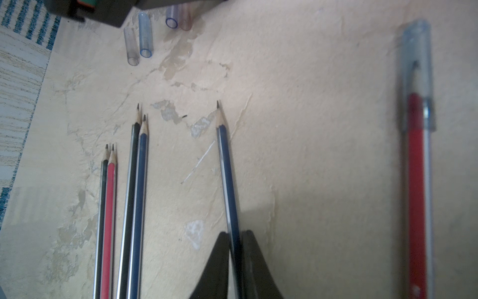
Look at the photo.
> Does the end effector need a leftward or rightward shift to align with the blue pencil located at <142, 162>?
Easy: left.
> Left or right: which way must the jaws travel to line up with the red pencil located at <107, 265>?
Left, as far as I can tell.
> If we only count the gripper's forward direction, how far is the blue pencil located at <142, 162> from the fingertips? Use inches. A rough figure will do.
Approximately 2 in.
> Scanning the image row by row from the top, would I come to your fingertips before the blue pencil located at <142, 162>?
No.
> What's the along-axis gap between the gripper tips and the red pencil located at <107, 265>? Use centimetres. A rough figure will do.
Approx. 2 cm.
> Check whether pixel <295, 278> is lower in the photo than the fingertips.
Yes.
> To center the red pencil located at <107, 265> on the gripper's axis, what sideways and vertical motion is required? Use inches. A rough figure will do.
Move 4 in left and 2 in down.
